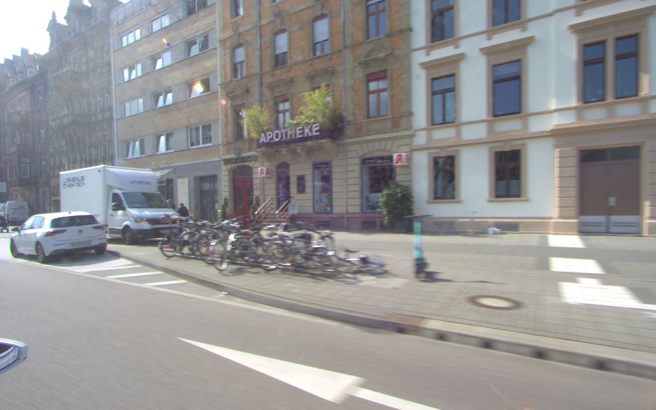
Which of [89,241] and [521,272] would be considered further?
[89,241]

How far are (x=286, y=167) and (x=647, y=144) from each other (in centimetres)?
1577

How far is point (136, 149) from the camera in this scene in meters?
29.3

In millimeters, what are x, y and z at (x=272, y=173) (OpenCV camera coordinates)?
(-3370, -1801, 20833)

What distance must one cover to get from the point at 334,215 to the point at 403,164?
4518 mm

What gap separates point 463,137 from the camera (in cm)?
1495

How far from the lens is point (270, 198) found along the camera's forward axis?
21.0 meters

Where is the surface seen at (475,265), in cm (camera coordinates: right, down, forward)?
(365, 143, 843)

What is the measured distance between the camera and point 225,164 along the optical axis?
2265cm

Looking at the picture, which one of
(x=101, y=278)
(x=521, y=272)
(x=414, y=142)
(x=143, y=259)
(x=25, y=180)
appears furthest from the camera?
(x=25, y=180)

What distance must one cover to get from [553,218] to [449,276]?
8.66 meters

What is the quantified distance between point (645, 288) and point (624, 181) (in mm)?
8686

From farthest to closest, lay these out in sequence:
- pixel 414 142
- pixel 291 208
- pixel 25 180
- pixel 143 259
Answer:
pixel 25 180
pixel 291 208
pixel 414 142
pixel 143 259

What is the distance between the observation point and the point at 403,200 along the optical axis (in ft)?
53.8

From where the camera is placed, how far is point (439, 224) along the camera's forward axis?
1548cm

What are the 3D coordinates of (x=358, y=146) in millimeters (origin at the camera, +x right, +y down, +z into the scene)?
(1570, -2856, 17462)

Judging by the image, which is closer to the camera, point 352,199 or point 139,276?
point 139,276

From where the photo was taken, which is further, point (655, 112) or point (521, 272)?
point (655, 112)

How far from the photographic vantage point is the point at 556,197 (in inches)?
512

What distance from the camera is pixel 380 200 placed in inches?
606

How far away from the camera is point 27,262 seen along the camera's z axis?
423 inches

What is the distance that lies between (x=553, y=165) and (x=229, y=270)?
40.5 ft

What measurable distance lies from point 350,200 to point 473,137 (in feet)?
21.2
